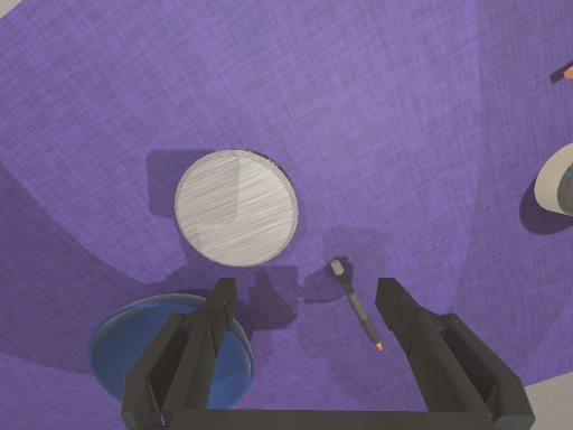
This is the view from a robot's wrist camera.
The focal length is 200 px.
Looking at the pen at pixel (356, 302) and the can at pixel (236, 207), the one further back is the pen.
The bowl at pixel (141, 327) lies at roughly 7.8in from the camera.
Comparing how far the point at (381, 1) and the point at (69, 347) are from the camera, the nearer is the point at (381, 1).
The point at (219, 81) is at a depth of 5.6in.
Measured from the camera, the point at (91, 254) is 7.3in away.
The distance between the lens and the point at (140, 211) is 6.8in.
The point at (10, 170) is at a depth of 6.3in.
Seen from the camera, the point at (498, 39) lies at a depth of 5.4in.
